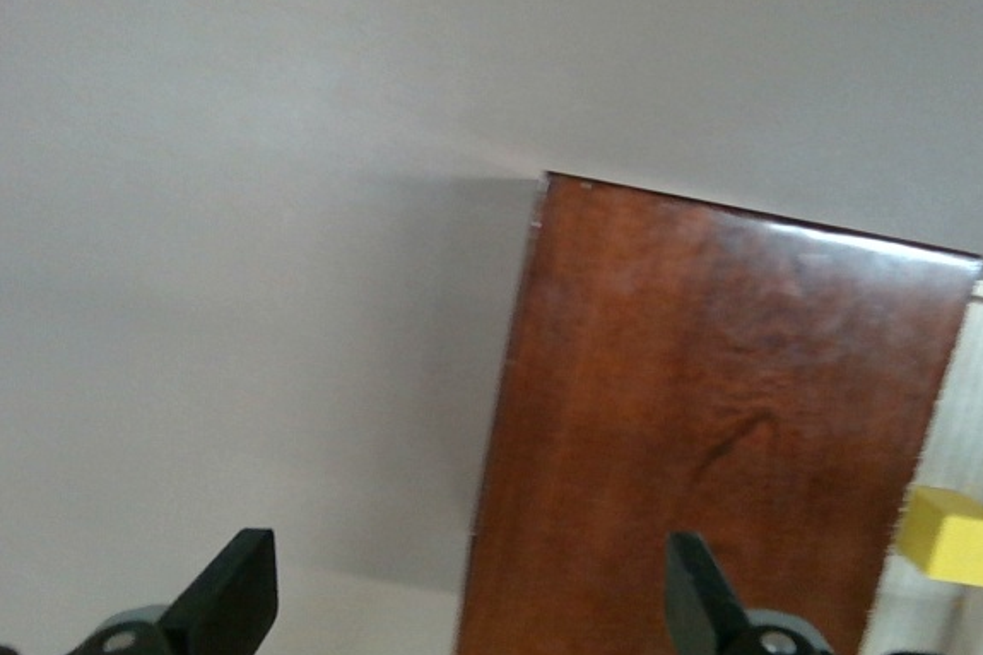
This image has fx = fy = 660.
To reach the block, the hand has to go right.
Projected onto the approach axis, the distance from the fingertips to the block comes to 11.0 in.
